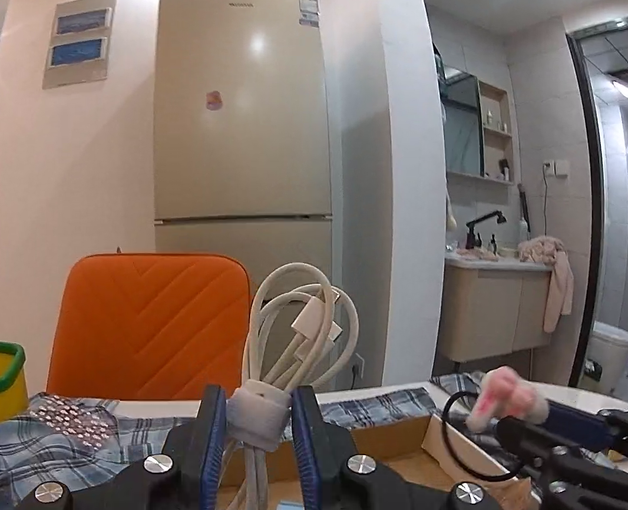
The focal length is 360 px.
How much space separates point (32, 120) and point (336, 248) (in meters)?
1.535

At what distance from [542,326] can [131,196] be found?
6.619 ft

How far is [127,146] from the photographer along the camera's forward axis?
4.367 ft

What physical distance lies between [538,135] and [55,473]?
2.422 meters

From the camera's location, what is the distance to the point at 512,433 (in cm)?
14.8

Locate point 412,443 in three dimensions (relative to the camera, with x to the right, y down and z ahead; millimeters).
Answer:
(101, 176, 306)

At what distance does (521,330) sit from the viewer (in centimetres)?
150.1

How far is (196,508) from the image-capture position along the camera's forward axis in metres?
0.060

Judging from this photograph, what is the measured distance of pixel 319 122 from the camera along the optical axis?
1.059 metres

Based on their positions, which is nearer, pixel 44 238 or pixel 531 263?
pixel 44 238

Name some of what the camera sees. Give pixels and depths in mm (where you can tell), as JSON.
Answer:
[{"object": "fridge", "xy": [244, 143], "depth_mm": 994}, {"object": "coiled white cable", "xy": [297, 333]}]

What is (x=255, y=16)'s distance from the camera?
3.167ft

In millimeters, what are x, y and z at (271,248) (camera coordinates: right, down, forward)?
(-122, -20, 1040)

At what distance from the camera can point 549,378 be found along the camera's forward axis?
165.6 cm

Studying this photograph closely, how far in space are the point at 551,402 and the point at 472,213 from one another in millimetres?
1880

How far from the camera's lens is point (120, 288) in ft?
1.606

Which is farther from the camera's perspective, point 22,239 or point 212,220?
point 22,239

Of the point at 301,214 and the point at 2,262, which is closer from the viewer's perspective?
the point at 301,214
